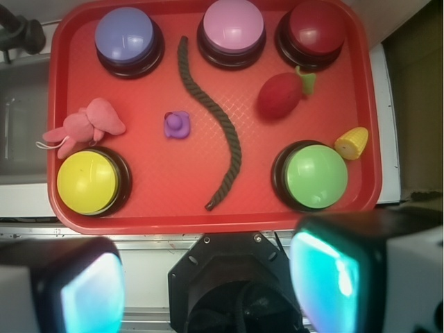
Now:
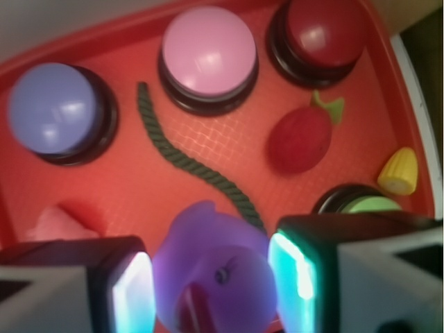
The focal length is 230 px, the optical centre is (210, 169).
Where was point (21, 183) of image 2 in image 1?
[84, 81]
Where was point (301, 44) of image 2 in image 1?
[294, 33]
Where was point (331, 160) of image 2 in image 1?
[302, 122]
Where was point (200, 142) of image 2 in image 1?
[212, 84]
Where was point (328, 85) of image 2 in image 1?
[311, 69]
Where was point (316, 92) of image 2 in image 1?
[297, 67]
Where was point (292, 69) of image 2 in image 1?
[287, 51]
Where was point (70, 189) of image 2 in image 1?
[116, 92]
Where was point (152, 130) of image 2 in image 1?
[182, 66]
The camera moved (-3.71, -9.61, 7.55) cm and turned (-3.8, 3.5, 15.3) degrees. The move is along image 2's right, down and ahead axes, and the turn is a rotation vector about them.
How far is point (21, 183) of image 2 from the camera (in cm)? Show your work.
Same point in image 1: (84, 81)
Lens distortion: too large to triangulate
Estimated depth ~ 19.4 cm
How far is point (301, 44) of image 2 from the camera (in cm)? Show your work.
Same point in image 1: (294, 33)
Lens distortion: too large to triangulate
Estimated depth ~ 17.6 cm
